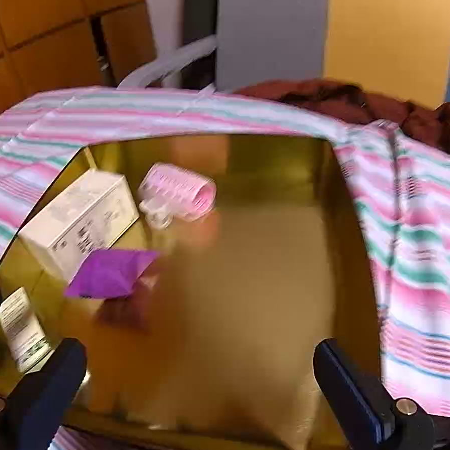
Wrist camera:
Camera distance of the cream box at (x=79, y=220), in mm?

238 mm

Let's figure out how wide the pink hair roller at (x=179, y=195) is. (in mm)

73 mm

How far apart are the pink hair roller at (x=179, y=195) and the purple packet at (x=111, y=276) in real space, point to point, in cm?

10.1 cm

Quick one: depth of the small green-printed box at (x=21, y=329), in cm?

19.5 cm

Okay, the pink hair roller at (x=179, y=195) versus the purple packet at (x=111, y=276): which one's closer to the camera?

the purple packet

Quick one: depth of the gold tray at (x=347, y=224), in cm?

22.3 cm

